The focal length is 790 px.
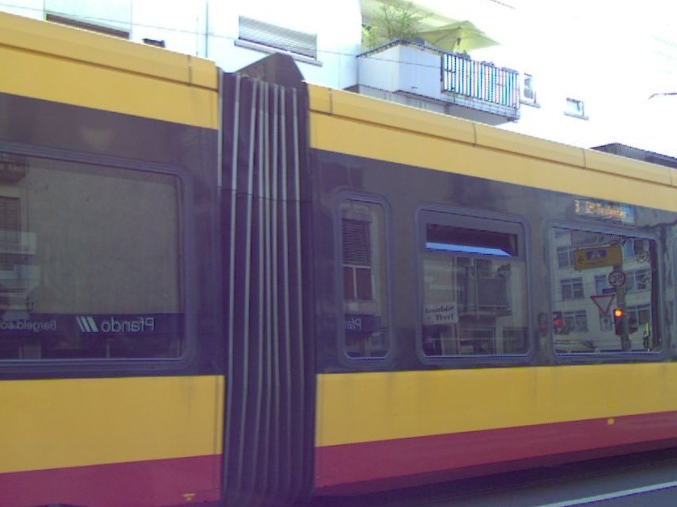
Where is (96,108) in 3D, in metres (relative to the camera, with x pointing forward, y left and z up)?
(4.91, 1.52, 0.88)

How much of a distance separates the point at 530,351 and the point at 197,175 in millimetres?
3770

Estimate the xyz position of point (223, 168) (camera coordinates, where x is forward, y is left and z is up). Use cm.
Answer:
(550, 80, 57)

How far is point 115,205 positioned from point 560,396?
4.54 meters

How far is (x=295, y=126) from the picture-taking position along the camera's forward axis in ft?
19.5

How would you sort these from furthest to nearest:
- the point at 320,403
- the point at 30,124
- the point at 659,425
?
1. the point at 659,425
2. the point at 320,403
3. the point at 30,124

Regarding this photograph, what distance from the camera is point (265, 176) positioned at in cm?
577

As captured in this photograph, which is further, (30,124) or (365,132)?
(365,132)

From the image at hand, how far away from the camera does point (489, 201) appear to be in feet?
24.5

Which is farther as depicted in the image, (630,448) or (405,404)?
(630,448)

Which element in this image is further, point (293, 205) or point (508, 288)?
point (508, 288)

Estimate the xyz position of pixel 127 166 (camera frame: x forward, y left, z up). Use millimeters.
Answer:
(4886, 1325, 525)

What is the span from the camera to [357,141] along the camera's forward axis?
6.25m

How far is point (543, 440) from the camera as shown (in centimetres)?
766

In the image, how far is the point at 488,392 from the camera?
713cm

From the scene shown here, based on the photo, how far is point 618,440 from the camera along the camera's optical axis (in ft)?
28.2

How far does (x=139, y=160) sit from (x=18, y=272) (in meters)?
1.08

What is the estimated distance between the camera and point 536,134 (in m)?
7.94

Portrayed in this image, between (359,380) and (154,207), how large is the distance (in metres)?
2.69

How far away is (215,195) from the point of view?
17.9ft

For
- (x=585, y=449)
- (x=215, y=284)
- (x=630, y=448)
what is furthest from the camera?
(x=630, y=448)

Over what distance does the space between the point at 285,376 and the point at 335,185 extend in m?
1.50

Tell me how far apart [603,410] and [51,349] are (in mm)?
5900
